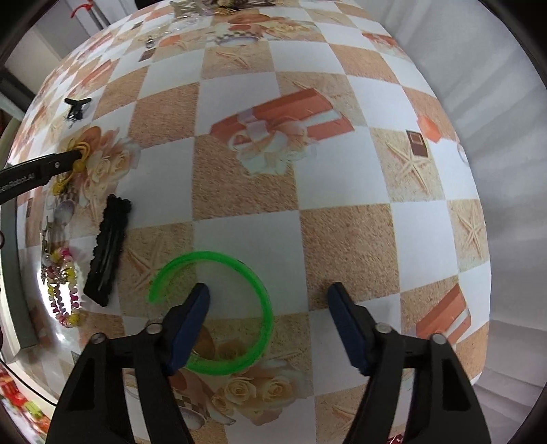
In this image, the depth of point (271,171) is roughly 0.133 metres.
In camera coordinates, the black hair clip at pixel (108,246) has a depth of 0.121 metres.
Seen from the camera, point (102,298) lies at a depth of 0.113 metres.
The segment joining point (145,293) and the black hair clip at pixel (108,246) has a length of 0.045 metres.
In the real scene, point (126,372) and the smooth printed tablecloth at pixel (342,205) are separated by 0.209 metres, point to point.
